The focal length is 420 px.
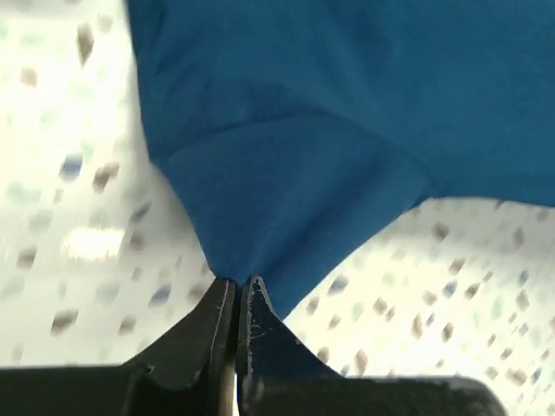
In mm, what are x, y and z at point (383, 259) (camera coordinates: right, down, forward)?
(96, 46, 386)

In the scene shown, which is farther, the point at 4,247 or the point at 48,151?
the point at 48,151

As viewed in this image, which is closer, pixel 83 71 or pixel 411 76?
pixel 83 71

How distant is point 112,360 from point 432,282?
0.294 m

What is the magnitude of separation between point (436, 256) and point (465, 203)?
79mm

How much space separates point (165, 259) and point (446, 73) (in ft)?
0.854

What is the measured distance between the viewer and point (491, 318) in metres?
0.439

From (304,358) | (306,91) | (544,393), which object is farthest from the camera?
(544,393)

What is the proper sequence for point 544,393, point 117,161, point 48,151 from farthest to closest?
point 544,393
point 117,161
point 48,151

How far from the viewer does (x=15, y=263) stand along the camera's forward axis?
24.7cm

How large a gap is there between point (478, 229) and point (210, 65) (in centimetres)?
32.9

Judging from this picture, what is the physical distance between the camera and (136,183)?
292 mm

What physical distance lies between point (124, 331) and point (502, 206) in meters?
0.425

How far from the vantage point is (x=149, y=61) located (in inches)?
12.25

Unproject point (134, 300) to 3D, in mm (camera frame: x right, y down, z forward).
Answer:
(-95, 61, 275)

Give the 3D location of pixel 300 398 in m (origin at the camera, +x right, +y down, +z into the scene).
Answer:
(0.002, 0.014, 0.032)

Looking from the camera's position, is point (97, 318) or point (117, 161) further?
point (117, 161)

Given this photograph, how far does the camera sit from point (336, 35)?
1.114 feet

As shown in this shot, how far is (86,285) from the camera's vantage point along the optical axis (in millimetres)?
264

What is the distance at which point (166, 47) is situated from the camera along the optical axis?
0.313 m

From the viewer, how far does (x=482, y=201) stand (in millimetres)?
472

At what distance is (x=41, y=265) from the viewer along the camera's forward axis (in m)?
0.253
